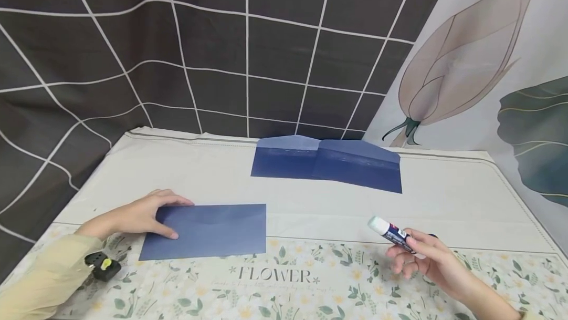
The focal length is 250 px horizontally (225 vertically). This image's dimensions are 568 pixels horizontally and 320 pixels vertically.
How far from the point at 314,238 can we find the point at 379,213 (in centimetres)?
15.4

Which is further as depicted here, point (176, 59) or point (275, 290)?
point (176, 59)

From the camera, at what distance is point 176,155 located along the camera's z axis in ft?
2.034

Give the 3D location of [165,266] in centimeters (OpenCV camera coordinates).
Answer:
(-20.0, 20.0, 43.8)

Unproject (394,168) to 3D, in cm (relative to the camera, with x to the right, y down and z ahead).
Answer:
(28.0, 2.5, 60.9)

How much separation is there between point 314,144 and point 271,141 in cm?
11.5

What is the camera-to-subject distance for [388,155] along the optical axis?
62.7cm

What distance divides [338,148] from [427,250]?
361 millimetres

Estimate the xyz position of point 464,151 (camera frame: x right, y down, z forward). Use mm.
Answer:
(503, -25, 653)

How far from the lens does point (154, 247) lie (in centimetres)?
45.9

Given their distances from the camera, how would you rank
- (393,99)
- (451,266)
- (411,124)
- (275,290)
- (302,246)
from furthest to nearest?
(411,124) > (393,99) > (302,246) > (275,290) > (451,266)

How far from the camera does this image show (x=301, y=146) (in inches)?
25.81

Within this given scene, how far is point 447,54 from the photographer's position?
0.461 meters

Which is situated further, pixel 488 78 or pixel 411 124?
pixel 411 124

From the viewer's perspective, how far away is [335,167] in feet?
2.001

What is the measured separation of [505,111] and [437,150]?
0.178 meters

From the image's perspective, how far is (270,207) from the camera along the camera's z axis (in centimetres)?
52.5

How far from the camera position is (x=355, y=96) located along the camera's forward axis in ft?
1.778

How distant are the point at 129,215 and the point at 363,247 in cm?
41.1

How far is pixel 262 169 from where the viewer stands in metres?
0.604

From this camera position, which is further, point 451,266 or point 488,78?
point 488,78

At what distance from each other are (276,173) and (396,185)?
0.950 ft

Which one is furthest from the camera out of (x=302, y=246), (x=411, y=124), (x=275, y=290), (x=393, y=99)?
(x=411, y=124)
